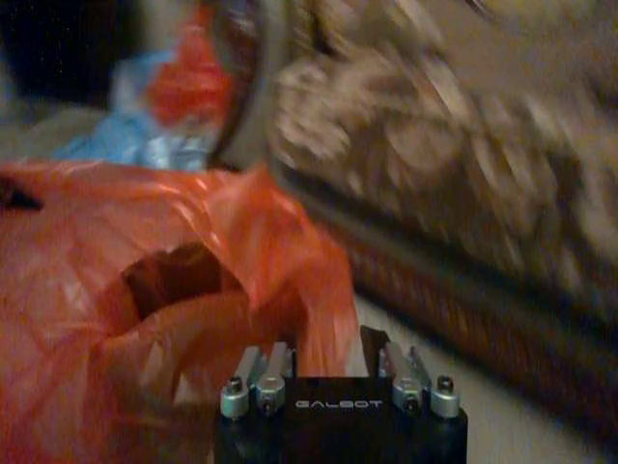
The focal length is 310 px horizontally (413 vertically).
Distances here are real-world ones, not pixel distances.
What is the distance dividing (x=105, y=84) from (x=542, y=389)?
2.21 meters

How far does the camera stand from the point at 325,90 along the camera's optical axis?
0.72 metres

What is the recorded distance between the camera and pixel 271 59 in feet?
2.81

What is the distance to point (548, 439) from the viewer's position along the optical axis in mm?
672

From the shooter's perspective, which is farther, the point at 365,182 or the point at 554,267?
the point at 365,182

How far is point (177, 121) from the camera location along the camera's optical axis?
110.3cm

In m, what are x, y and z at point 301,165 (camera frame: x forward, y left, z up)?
(0.774, 0.025, 0.135)

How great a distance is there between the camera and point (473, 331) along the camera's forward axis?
27.29 inches

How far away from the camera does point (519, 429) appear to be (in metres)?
0.67

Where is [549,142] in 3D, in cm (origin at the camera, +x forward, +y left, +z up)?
(52.7, -40.2, 12.2)

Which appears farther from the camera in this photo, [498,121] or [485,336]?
[485,336]

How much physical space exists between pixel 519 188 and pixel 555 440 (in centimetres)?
44.3

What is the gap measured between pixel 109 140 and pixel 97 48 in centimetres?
99.3

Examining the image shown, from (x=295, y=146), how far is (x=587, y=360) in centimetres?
67.8

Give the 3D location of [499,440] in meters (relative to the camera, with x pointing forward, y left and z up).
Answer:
(0.643, -0.387, -0.310)

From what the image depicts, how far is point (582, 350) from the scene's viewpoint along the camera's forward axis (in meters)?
0.59

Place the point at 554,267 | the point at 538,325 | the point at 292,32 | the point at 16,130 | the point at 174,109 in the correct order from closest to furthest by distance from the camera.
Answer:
the point at 554,267
the point at 538,325
the point at 292,32
the point at 174,109
the point at 16,130

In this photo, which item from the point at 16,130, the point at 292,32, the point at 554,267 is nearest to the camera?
the point at 554,267

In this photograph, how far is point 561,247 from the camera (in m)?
0.52

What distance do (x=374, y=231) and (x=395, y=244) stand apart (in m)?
0.06

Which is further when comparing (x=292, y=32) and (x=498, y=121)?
(x=292, y=32)

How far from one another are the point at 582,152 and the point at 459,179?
184mm

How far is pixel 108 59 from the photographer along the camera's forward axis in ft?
5.81
